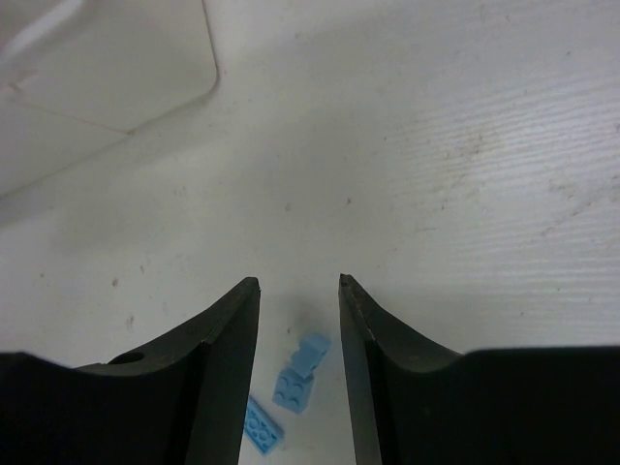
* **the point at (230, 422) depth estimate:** 4in
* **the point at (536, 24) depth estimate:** 6in
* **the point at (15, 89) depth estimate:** 6in
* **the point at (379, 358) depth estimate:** 3in
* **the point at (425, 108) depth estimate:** 7in
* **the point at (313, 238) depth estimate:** 8in
